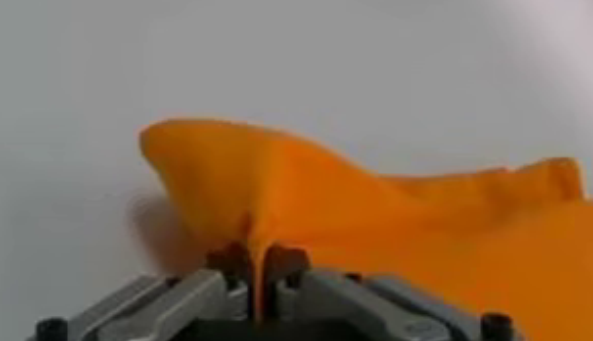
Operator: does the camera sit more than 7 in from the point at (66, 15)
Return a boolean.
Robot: True
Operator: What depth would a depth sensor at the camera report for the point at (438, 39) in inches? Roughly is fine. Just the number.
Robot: 19
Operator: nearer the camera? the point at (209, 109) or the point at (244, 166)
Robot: point at (244, 166)
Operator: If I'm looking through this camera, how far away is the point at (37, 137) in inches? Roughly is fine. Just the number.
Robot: 11
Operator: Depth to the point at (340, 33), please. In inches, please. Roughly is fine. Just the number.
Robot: 17
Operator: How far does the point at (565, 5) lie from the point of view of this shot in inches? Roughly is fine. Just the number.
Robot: 25
